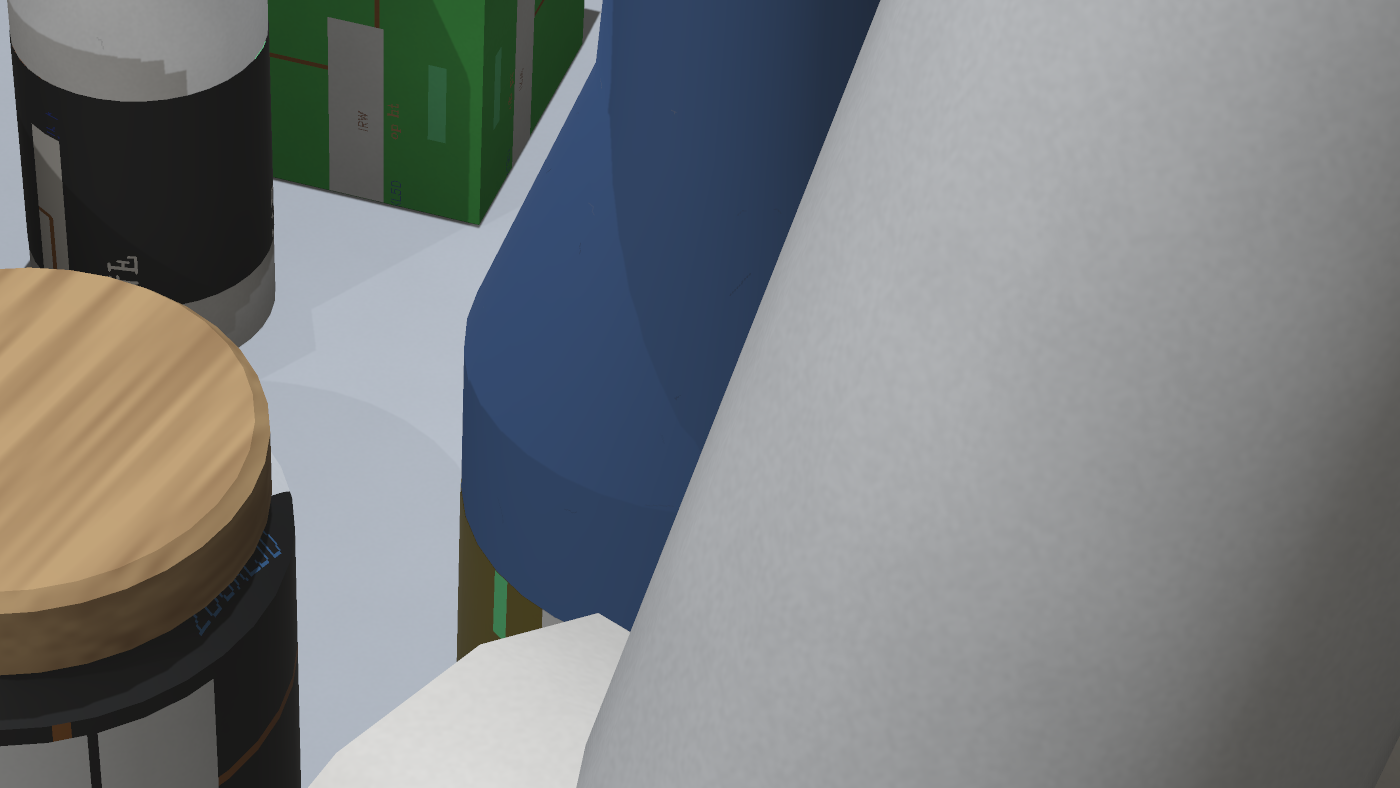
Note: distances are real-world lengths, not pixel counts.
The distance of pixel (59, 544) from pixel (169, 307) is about 4.9 centimeters.
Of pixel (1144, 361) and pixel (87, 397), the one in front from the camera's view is pixel (1144, 361).
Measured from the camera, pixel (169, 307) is 46.2 centimeters away.
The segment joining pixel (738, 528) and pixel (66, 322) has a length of 24.0 centimeters.
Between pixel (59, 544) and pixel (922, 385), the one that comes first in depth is pixel (922, 385).
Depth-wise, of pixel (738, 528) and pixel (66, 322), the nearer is pixel (738, 528).
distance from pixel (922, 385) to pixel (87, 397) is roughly 24.4 centimeters
